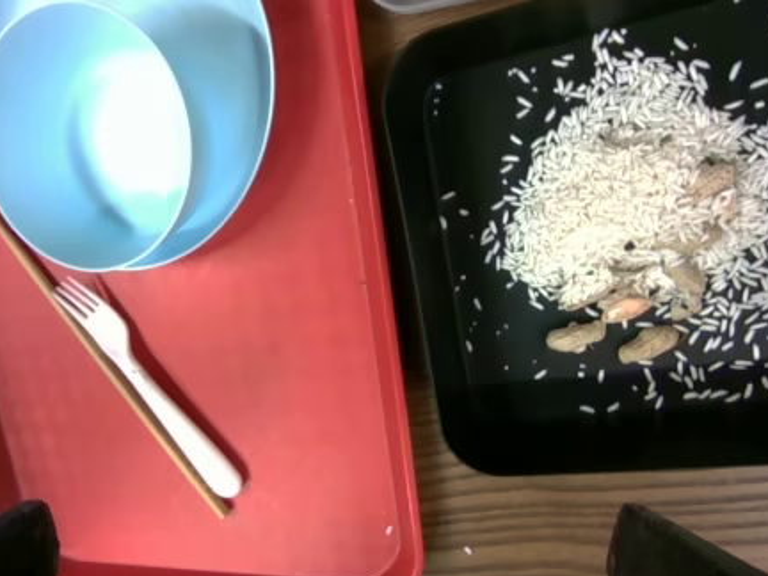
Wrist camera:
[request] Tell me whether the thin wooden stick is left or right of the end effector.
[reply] Left, no doubt.
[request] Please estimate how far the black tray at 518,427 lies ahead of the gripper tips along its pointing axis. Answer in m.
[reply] It's 0.164m.
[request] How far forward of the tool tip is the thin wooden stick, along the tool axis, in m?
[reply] About 0.228m along the axis.
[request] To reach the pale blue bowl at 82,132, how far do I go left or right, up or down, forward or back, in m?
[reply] Shift 0.139m left, 0.033m up and 0.256m forward.
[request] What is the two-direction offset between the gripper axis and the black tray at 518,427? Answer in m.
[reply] The gripper should go 0.090m right and 0.095m down.
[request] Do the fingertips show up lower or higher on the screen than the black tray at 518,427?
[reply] The fingertips are lower in the shot.
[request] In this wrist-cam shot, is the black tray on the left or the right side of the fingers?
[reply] right
